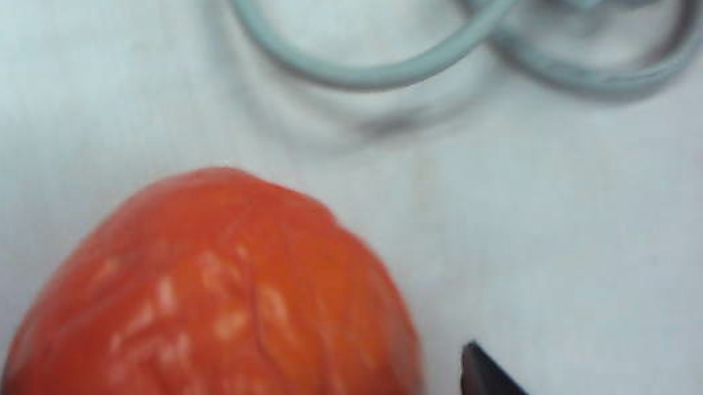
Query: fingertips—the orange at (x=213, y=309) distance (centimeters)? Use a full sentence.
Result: The gap from the gripper tips to the orange at (x=213, y=309) is around 1.1 centimeters.
